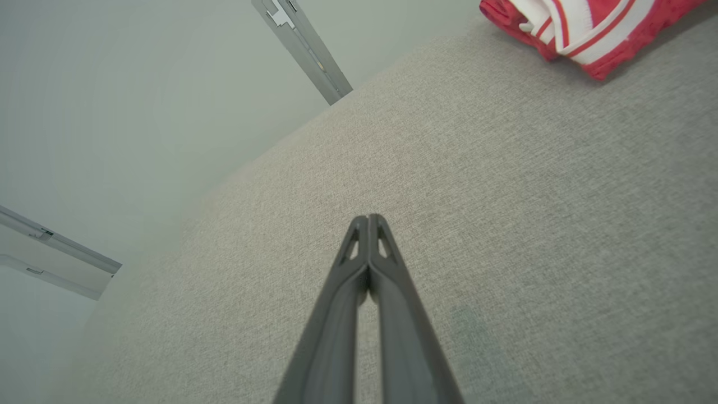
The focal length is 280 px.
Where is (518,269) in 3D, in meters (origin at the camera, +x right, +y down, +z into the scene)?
(0.083, 0.036, 0.143)

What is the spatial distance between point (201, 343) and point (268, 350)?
0.283ft

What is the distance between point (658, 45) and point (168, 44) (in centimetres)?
77.8

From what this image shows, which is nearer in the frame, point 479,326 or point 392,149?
point 479,326

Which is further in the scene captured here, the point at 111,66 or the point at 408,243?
the point at 111,66

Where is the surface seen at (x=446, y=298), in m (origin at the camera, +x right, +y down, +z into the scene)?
(0.049, 0.054, 0.155)

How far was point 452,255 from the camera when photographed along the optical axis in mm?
165

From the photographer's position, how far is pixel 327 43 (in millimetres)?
641

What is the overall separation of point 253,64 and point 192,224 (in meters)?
0.419

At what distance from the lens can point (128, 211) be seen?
85.4cm

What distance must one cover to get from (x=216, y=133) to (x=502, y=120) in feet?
2.393

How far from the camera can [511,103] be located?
8.17 inches

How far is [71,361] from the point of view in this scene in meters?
0.397

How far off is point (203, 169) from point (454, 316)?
0.837 meters

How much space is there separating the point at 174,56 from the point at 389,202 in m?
0.667

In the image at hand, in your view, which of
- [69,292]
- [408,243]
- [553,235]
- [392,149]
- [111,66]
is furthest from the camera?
[69,292]

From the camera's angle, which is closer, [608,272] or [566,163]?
[608,272]

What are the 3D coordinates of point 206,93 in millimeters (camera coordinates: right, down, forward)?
(-369, -263, 667)

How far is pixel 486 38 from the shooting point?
28.5 cm

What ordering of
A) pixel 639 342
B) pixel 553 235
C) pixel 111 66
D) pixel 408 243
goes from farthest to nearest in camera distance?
pixel 111 66 → pixel 408 243 → pixel 553 235 → pixel 639 342

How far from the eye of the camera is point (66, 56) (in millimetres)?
561

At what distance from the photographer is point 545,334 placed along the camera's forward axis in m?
0.124

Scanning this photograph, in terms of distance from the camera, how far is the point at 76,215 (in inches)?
32.72
